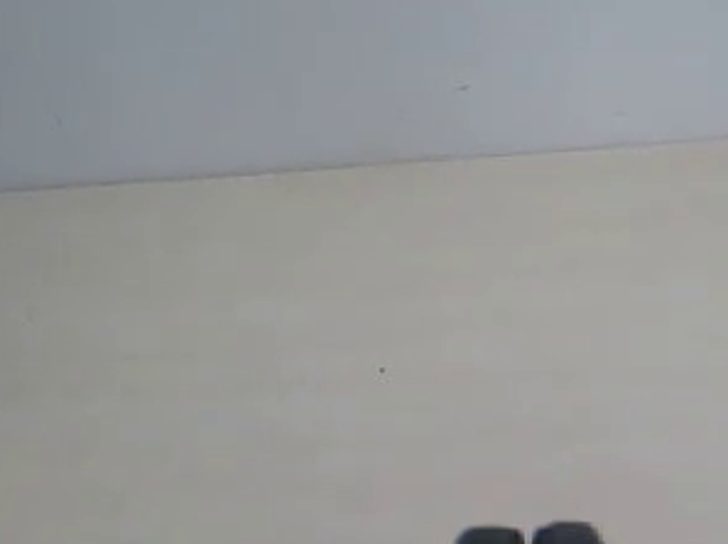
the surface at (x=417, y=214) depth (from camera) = 64.2 cm
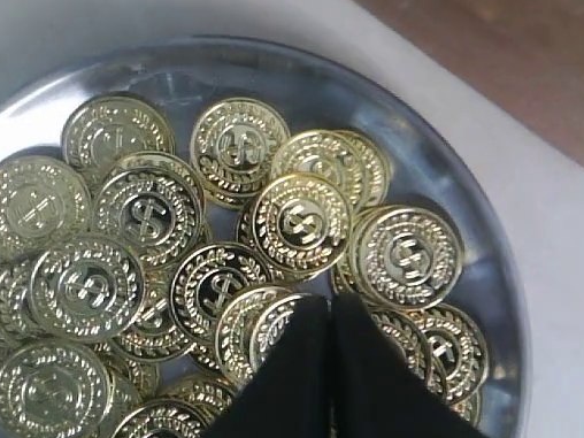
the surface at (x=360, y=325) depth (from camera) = 10.1 cm
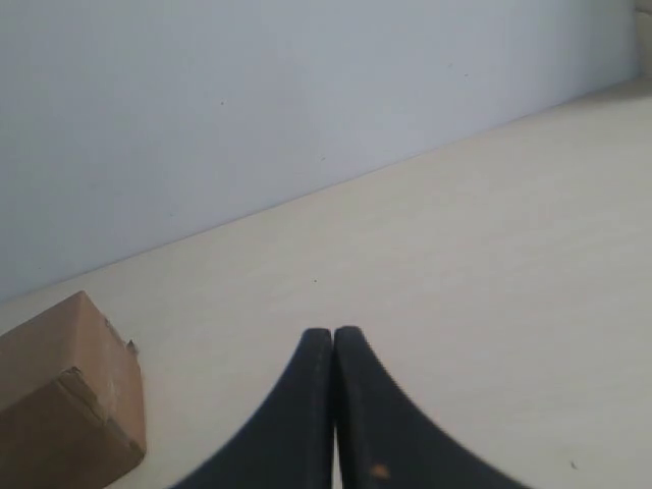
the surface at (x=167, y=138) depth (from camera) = 68.0 cm
